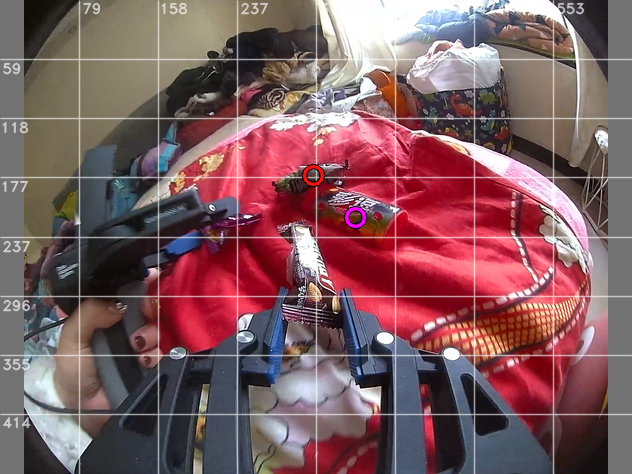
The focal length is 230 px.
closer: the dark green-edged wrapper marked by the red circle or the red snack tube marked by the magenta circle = the red snack tube
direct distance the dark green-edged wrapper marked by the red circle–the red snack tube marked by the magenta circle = 2.6 in
